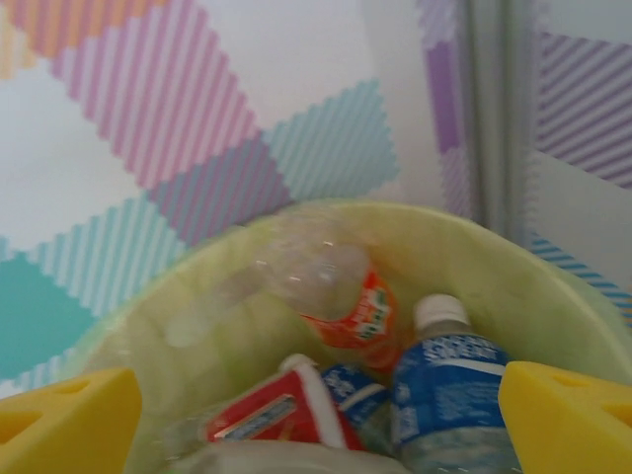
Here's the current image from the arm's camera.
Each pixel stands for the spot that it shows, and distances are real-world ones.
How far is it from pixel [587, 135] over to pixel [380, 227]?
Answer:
Approx. 0.150 m.
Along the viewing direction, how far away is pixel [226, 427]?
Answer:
Approx. 0.184 m.
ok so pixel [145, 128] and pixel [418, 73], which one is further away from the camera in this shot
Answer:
Pixel [418, 73].
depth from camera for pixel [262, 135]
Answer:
Approx. 0.262 m.
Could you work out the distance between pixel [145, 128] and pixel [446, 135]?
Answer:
Approx. 0.226 m.
